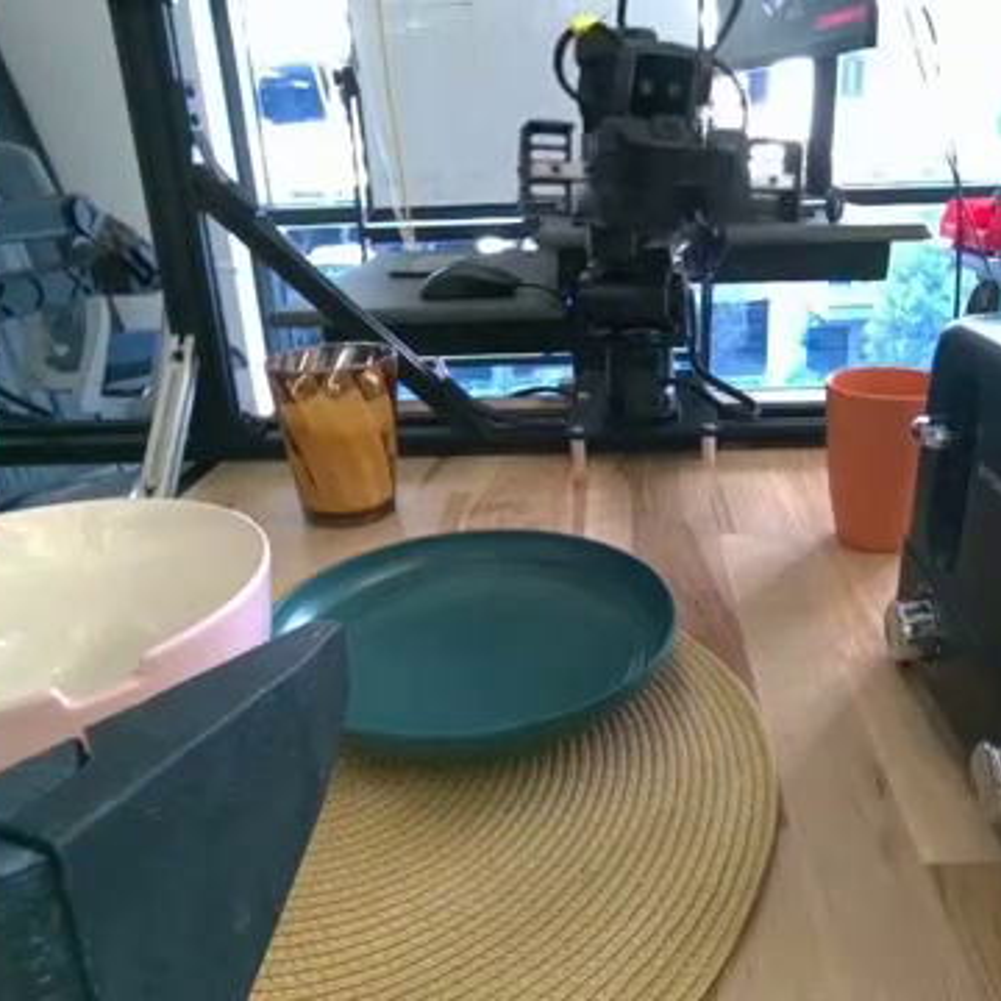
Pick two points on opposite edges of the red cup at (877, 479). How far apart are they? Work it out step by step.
Physical size ≈ 11.2 cm
Edges: (877, 368), (877, 549)
Apparent size = 549 − 368 = 181 px
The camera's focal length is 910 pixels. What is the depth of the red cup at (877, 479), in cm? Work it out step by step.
Depth = focal length × physical size / apparent size = 910 × 11.2 / 181 = 56.3 cm
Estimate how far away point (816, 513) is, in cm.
63.2
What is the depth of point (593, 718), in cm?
37.3
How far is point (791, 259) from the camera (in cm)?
106.8
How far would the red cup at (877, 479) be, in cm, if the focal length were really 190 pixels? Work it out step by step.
Depth = focal length × physical size / apparent size = 190 × 11.2 / 181 = 11.8 cm
